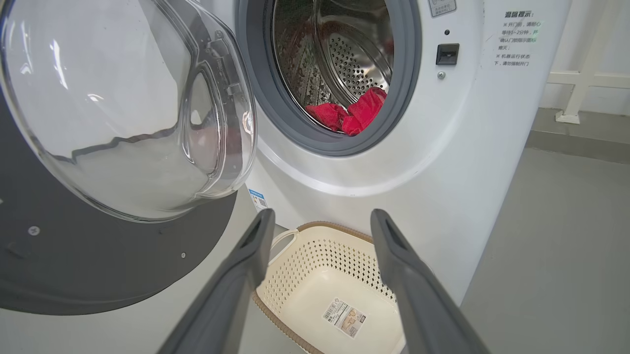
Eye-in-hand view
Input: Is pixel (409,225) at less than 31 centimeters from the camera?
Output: no
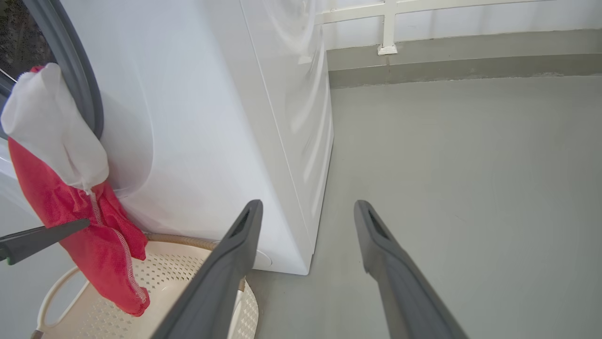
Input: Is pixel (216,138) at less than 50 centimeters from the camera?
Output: yes
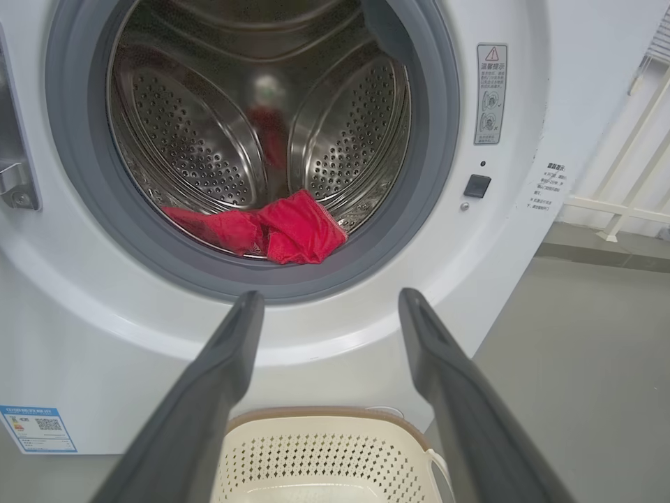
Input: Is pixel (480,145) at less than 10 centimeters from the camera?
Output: no
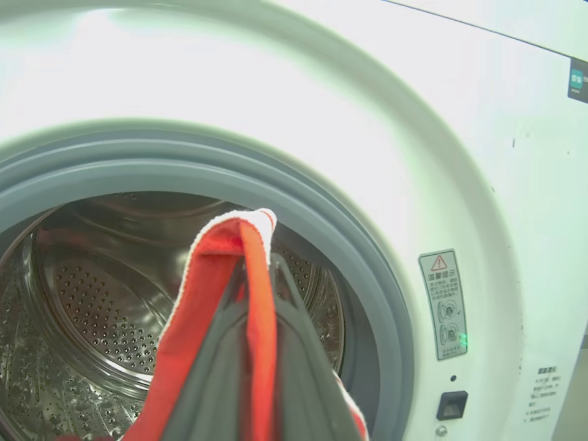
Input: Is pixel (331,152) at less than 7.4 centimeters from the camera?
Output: no
